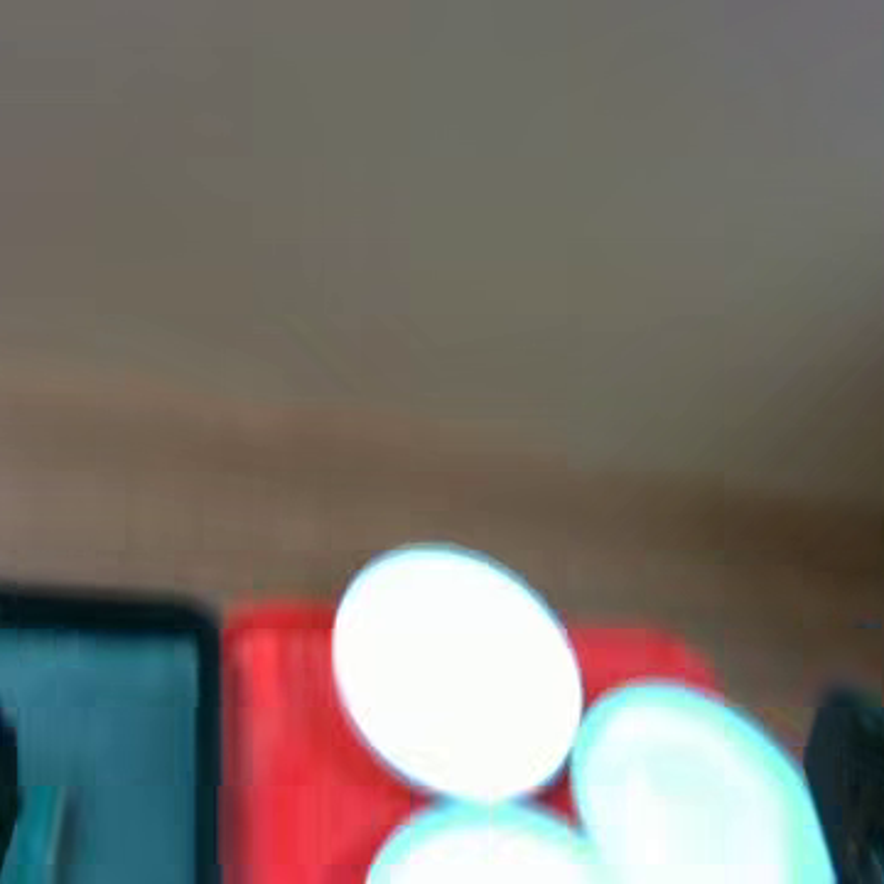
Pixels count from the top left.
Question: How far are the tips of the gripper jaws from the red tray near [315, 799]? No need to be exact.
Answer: Approx. 433 millimeters.

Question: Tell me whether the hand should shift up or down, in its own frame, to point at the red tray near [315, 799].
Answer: Down.

